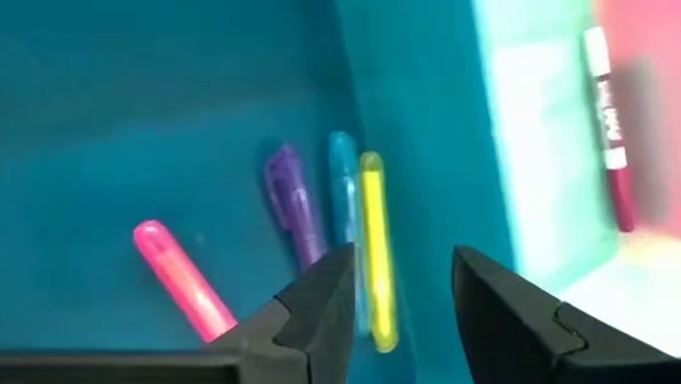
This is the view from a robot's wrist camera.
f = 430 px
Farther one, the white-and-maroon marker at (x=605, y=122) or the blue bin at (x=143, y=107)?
The white-and-maroon marker is farther.
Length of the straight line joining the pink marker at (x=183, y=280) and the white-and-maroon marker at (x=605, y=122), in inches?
They're about 10.2 inches apart.
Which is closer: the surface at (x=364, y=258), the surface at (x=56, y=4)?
The nearer one is the surface at (x=56, y=4).
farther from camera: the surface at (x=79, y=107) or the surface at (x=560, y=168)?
The surface at (x=560, y=168) is the more distant one.
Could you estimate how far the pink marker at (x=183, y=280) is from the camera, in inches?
I'd say 5.9 inches.
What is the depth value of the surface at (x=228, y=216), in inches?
Roughly 6.6 inches from the viewpoint.
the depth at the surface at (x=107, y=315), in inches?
About 6.0 inches from the camera.
